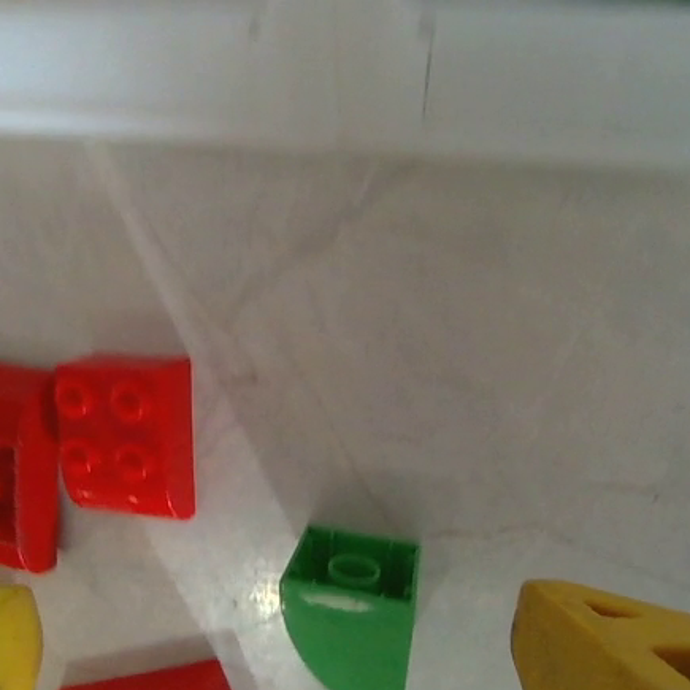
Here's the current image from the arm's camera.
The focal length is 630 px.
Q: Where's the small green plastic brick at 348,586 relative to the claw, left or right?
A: right
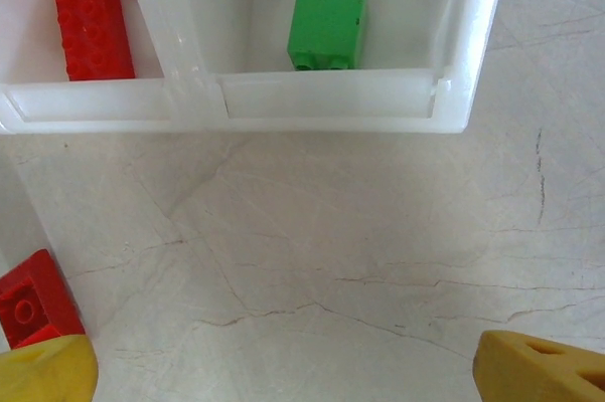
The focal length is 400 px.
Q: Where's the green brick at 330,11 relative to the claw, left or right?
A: right
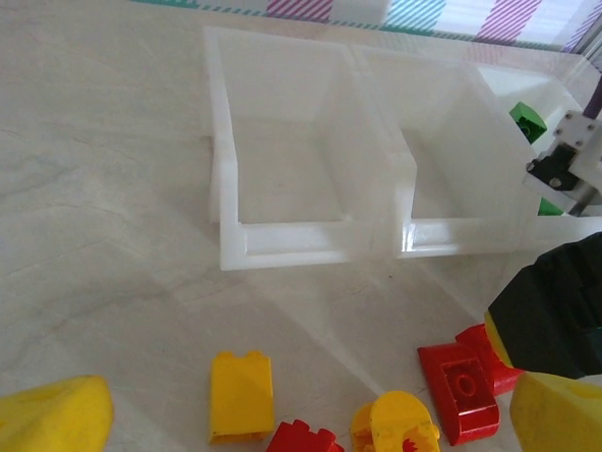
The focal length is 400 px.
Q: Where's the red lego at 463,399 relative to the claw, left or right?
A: right
